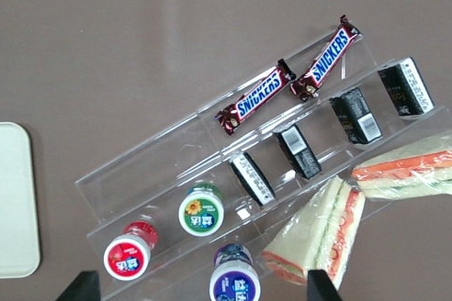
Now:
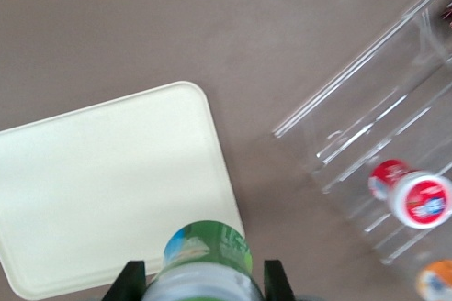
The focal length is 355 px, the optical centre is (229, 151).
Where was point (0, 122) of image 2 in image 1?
out of view
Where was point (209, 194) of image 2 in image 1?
[18, 220]
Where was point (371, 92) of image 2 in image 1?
[165, 163]
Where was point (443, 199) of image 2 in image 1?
[137, 259]
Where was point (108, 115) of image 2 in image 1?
out of view
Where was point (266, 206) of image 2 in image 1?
[65, 241]
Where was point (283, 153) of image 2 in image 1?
[86, 198]
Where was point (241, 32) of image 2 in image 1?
[69, 93]
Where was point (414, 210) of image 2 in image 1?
[116, 264]
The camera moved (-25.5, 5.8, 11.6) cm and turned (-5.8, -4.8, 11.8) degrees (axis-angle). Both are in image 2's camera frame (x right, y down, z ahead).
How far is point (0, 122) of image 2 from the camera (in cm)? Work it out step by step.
In image 1: out of view, so can't triangulate
Estimated depth ≈ 52.5 cm
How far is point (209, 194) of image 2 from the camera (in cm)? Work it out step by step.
In image 1: (18, 220)
Lens distortion: small
Without the rotation = (18, 220) rotated by (5.8, 4.8, -11.8) degrees = (73, 217)
Parallax in x = 73 − 209 = -136 px
Pixels from centre = 73 − 229 = -156 px
Depth = (focal length × move right − pixels from centre × move ahead) / parallax = (355 × (-25.5) − (-156) × 11.6) / (-136) = (-9052.5 − (-1809.6)) / (-136) = -7242.9 / (-136) = 53.3 cm
